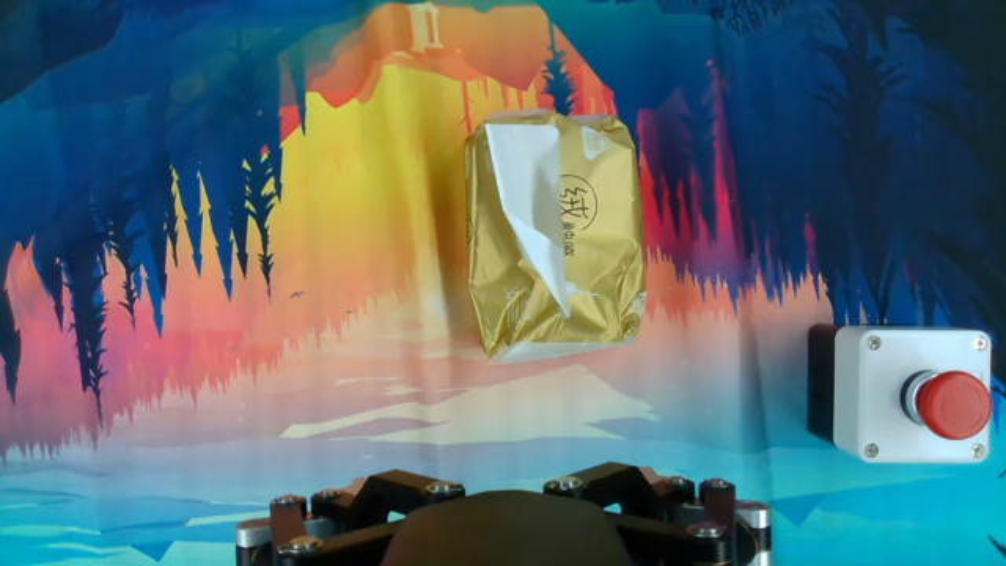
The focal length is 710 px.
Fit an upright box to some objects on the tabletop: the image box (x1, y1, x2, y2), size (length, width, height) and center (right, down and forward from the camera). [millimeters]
gold tissue pack: [465, 112, 646, 363]; [138, 98, 56]; [29, -27, 415] mm

